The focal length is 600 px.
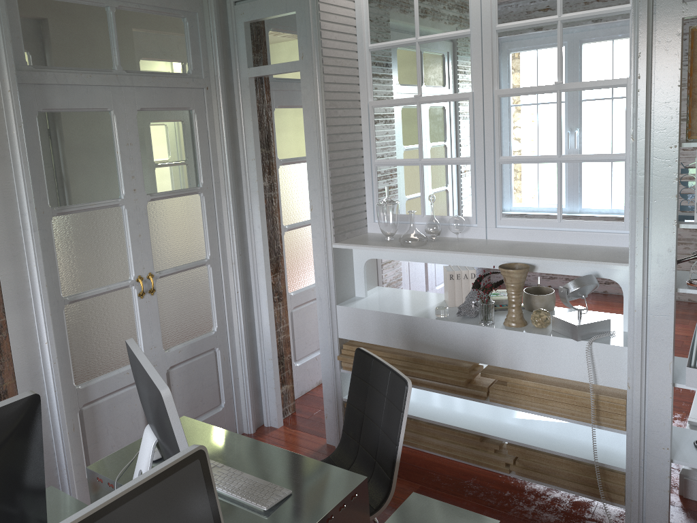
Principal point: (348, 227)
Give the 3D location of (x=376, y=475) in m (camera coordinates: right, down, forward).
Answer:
(0.11, 0.92, 2.25)

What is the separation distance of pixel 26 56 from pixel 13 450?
1.79 meters

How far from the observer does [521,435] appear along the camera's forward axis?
2895 mm

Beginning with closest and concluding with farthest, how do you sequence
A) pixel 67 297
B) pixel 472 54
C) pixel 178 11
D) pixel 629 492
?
pixel 629 492 < pixel 67 297 < pixel 472 54 < pixel 178 11

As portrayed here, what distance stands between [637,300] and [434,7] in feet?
5.68

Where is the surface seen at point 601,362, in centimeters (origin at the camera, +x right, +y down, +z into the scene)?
(107, 57, 255)

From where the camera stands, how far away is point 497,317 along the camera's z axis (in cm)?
295

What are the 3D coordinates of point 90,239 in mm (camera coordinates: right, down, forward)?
(-1225, 55, 2857)

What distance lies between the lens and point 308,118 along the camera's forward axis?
3.22 metres

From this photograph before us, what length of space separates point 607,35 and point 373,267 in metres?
1.76

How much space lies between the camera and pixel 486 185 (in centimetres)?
306

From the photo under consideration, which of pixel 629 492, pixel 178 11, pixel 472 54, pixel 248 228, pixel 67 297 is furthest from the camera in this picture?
pixel 248 228

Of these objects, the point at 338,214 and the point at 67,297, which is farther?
the point at 338,214

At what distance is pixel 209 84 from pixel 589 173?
2.06 m

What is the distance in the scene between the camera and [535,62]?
2.85 meters

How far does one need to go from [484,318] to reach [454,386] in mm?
398

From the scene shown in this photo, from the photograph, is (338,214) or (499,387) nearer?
(499,387)

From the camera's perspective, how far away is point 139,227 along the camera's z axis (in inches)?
120

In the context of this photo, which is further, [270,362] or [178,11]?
[270,362]

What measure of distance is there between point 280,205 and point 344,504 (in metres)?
2.38

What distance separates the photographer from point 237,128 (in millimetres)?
3504

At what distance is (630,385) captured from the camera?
249 cm

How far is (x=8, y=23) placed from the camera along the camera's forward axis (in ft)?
8.01
